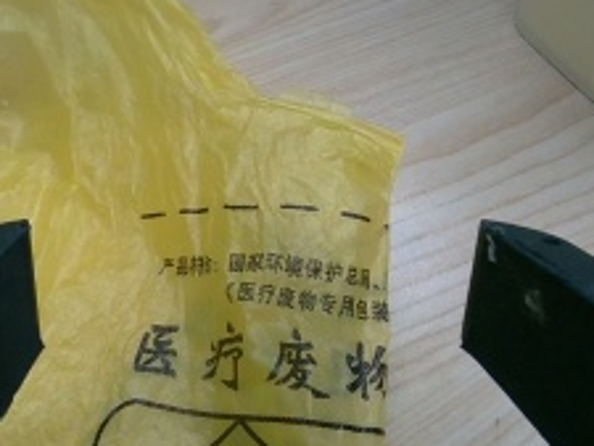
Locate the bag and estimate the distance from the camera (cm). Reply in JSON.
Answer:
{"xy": [165, 170], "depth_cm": 17.2}

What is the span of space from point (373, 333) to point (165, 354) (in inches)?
2.20

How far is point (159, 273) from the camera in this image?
0.167 m

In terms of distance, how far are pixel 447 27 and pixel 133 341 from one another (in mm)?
212

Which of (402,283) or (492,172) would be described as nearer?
(402,283)

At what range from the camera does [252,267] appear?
0.497ft

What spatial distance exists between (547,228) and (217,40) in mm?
150

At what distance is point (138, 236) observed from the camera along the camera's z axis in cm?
17.2

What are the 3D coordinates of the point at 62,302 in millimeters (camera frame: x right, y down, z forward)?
(-67, 23, 156)

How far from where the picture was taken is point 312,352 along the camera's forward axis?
14.8 centimetres

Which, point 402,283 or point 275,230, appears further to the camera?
point 402,283

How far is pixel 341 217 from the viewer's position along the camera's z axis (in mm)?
158

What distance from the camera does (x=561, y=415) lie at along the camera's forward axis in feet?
0.279

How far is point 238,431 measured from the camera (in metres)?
0.140

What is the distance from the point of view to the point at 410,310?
7.23 inches

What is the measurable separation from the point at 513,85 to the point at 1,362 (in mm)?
239

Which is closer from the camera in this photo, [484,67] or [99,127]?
[99,127]

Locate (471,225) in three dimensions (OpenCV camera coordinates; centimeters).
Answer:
(5.8, 0.1, 20.9)
